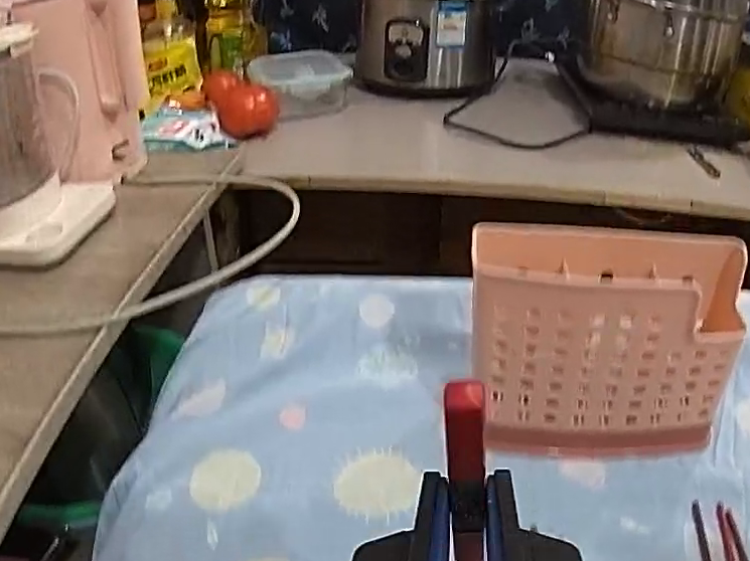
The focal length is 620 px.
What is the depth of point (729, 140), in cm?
91.1
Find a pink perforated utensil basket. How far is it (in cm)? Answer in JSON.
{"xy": [607, 340], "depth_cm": 37.7}
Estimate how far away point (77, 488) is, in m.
0.571
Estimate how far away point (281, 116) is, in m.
0.858
